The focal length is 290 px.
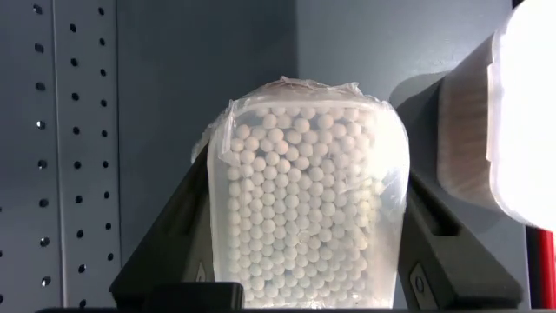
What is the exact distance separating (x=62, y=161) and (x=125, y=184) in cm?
5.5

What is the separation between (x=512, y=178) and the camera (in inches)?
4.26

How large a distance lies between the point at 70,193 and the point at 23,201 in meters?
0.027

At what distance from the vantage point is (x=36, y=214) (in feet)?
0.555

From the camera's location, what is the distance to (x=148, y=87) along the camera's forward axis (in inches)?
9.49

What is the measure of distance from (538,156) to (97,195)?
25.2cm

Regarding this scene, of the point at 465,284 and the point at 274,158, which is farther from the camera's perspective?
the point at 274,158

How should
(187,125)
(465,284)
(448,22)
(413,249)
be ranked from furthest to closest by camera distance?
(187,125) → (448,22) → (413,249) → (465,284)

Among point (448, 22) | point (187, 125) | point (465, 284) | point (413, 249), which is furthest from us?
point (187, 125)

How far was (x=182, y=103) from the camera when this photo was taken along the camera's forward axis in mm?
232

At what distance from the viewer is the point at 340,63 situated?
7.84 inches

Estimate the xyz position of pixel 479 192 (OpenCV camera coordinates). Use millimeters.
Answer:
(92, 15, 129)

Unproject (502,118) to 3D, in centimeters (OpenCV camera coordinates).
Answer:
(8.8, -1.6, 11.0)

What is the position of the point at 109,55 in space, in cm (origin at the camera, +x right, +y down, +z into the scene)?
(-13.0, -8.2, 22.1)

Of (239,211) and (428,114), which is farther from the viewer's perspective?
(428,114)

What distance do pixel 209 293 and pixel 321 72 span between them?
17.1 cm

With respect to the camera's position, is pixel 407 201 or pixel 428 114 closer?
pixel 407 201

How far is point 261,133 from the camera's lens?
0.300 feet

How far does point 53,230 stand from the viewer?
178mm

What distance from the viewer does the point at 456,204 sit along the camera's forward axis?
18.3 centimetres

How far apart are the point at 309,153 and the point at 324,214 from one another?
0.021 m

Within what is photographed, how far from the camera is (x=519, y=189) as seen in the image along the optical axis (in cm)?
10.7

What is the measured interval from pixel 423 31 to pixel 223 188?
174 millimetres
